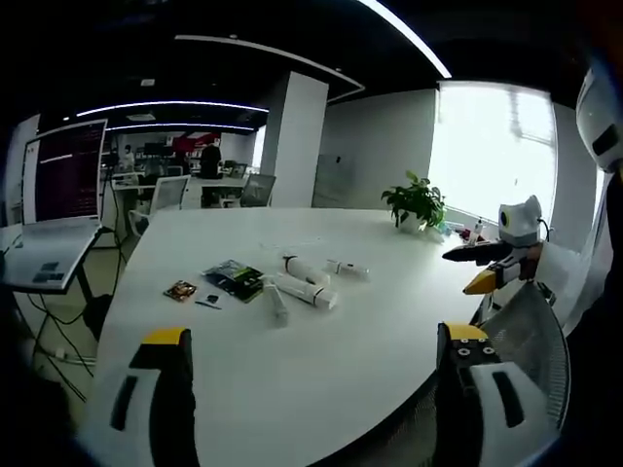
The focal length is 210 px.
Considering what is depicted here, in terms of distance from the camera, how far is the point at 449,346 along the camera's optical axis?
0.238 feet

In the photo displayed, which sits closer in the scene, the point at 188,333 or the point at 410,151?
the point at 188,333

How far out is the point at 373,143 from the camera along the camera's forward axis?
3080 millimetres

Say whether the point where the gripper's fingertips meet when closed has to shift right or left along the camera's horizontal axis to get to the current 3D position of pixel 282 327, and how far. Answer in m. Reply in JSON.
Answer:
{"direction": "left", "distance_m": 0.055}

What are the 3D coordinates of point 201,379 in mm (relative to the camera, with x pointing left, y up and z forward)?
(154, -198, 189)

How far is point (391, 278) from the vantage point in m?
0.557

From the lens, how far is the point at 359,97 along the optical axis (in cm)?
321.0

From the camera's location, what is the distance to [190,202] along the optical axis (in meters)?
2.070

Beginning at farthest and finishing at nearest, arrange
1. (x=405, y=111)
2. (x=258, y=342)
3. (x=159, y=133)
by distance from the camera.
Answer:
(x=159, y=133) > (x=405, y=111) > (x=258, y=342)

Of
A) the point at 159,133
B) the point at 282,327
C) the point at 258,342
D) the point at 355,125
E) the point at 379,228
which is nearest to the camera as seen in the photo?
the point at 258,342

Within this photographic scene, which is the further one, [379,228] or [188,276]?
[379,228]

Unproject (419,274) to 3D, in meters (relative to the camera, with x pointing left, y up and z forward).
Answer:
(-0.336, -0.137, 0.595)

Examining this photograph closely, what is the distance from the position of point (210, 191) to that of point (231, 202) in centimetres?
52.5

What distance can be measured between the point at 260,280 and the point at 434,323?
0.413 meters

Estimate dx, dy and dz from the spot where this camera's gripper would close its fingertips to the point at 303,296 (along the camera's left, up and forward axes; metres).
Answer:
(0.023, -0.080, 0.282)

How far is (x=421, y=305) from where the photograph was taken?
0.434 m

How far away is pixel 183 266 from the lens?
452 millimetres

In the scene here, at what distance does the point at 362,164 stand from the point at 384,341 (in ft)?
11.083

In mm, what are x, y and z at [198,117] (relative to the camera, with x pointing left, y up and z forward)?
(3240, 3180, 4289)

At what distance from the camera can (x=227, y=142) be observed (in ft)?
16.173

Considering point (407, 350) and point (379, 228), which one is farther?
point (379, 228)

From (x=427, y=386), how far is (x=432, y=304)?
26.5 cm

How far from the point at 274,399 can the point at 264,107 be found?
18.390ft

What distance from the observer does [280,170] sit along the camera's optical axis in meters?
2.964

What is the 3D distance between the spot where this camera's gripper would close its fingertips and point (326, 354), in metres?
0.213

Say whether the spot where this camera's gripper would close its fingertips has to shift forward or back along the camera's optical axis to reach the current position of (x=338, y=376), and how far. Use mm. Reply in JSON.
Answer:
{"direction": "forward", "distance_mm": 117}

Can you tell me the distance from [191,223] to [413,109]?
313.1cm
